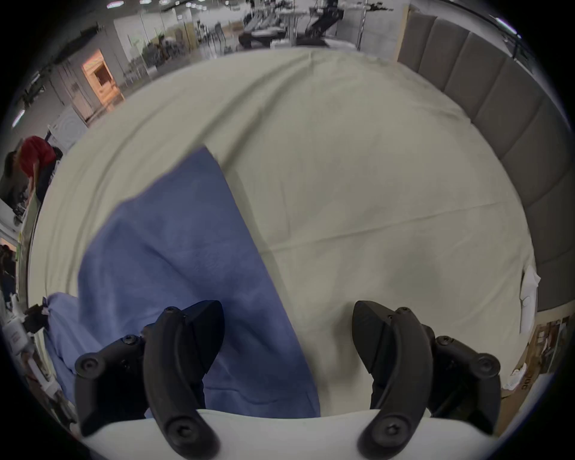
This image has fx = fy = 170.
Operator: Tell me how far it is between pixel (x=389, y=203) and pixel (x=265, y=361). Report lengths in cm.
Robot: ~15.4 cm.
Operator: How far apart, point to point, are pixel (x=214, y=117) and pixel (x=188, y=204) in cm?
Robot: ~13.5 cm.
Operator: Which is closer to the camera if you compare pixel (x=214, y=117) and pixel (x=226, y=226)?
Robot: Pixel (x=226, y=226).
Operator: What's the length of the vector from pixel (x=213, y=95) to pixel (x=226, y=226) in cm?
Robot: ~24.8 cm.
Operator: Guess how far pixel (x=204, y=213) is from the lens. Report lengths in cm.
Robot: ~12.4 cm.
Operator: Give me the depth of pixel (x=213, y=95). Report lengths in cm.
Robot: ~20.6 cm.
